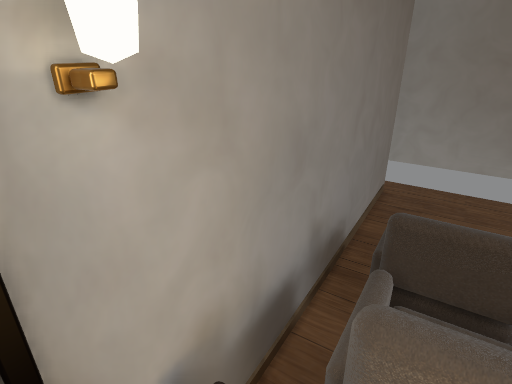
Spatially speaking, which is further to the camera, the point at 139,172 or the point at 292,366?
the point at 292,366

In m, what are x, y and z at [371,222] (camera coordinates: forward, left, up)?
(3.681, -1.318, -0.348)

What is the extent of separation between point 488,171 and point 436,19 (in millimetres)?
2426

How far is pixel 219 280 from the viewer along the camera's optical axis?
1345mm

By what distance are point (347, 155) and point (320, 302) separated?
46.77 inches

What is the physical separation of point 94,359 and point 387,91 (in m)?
3.502

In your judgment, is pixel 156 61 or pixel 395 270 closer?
pixel 156 61

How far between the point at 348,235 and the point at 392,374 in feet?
7.860

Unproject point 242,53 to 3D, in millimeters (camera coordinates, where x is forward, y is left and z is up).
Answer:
(1155, 48, 496)

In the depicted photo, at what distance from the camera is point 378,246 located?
2180 millimetres

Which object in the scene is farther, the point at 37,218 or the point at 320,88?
the point at 320,88

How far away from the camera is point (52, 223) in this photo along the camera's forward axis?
2.313ft

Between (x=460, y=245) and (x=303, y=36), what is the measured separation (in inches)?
53.22

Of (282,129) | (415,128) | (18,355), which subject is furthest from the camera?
(415,128)

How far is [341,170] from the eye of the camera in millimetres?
2565

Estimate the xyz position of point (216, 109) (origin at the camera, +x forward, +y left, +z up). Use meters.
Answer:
(1.097, 0.134, 0.280)

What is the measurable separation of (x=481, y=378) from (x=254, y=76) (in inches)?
45.85

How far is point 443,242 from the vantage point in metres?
1.760

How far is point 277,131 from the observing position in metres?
1.506

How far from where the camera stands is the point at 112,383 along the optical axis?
0.954 m

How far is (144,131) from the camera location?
862mm

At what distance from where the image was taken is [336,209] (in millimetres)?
2683

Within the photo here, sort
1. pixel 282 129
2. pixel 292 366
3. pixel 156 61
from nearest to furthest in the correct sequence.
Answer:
pixel 156 61 → pixel 282 129 → pixel 292 366
